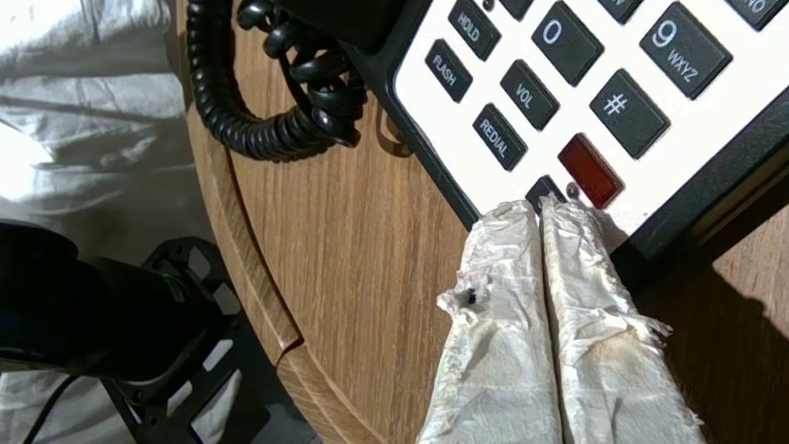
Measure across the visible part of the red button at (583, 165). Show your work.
Real span: about 1.4 cm
Edge pixels: (567, 144), (611, 199)
Span in pixels = sqrt((611 - 567)^2 + (199 - 144)^2) = 70 px
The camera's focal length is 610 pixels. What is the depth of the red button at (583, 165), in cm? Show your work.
Depth = focal length * real span / span in pixels = 610 * 1.4 / 70 = 12.2 cm
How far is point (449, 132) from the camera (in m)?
0.148
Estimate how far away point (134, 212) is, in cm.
51.0
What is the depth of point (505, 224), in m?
0.114
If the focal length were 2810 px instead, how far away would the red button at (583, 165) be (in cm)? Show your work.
Depth = focal length * real span / span in pixels = 2810 * 1.4 / 70 = 56.2 cm
